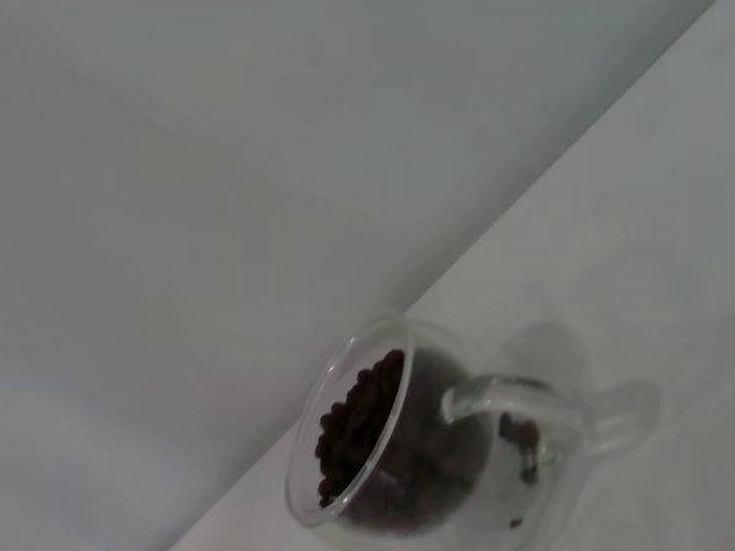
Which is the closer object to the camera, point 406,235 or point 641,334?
point 641,334

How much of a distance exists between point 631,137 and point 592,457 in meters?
0.16

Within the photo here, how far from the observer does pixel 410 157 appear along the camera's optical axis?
437 mm

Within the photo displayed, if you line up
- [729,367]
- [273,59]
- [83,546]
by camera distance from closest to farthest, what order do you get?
[729,367], [273,59], [83,546]

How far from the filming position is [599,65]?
16.16 inches

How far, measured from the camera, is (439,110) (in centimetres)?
41.9

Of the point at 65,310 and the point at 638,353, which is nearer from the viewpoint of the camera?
the point at 638,353

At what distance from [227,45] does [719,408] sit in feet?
0.93

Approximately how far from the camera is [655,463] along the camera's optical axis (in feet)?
0.86

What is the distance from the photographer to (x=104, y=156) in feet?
1.37

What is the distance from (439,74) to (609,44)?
9.3 centimetres

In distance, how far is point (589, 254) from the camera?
348mm

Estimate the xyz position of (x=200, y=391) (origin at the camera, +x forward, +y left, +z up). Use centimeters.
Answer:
(54.6, 12.2, -8.5)

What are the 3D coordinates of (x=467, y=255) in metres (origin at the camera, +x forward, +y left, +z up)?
(0.453, -0.061, 0.012)

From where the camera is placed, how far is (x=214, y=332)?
51.1 cm

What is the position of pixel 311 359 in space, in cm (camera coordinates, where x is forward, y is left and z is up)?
(53.6, 4.0, -6.1)

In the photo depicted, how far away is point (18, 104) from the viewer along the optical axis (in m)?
0.39

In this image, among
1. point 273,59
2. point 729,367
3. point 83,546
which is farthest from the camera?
point 83,546

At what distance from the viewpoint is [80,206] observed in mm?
437

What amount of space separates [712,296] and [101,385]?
0.41 metres

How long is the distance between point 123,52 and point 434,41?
0.520ft

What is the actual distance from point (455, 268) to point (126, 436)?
0.956 ft
